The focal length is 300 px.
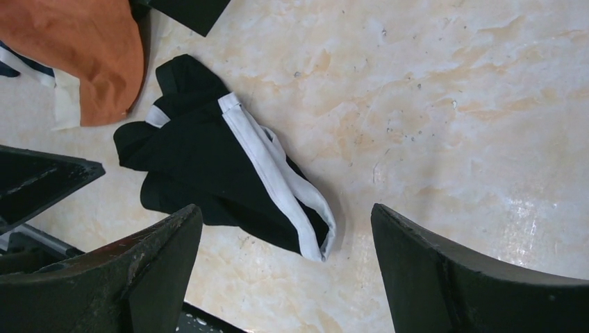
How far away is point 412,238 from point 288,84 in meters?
0.224

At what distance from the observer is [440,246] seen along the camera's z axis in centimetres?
9.2

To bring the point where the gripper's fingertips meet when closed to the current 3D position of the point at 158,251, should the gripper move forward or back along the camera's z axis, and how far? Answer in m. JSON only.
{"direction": "back", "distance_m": 0.051}

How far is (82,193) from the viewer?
43.6 centimetres

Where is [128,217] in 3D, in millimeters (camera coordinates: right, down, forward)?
(-217, 64, 390)

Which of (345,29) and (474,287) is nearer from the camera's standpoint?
(474,287)

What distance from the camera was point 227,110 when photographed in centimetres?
29.5

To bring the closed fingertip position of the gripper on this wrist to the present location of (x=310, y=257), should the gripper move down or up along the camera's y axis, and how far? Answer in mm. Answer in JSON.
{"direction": "down", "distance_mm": 54}

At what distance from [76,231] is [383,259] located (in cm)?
48.1

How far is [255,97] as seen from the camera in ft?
1.009

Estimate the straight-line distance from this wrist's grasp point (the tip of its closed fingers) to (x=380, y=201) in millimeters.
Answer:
128

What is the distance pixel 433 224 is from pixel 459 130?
0.075 meters

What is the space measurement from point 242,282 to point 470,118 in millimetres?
258

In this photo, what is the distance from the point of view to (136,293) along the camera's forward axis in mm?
85

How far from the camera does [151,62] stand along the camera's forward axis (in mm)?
377

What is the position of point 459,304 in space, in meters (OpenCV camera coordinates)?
(0.040, 0.033, 0.071)

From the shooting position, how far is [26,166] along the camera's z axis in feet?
0.762

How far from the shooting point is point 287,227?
0.864ft

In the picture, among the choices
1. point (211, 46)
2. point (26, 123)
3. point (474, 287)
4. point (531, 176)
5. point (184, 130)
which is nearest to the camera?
point (474, 287)

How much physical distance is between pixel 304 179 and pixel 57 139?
0.439 metres

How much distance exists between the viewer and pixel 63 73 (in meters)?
0.447

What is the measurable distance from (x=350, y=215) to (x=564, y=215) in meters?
0.147

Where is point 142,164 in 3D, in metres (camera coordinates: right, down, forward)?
(-0.154, -0.004, 0.300)

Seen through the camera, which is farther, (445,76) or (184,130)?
(184,130)

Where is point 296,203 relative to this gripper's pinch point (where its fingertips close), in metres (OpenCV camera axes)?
(0.006, 0.009, 0.107)

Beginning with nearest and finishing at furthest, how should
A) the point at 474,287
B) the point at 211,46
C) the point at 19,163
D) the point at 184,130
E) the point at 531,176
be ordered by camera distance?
the point at 474,287 < the point at 531,176 < the point at 19,163 < the point at 184,130 < the point at 211,46

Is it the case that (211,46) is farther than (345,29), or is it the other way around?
(211,46)
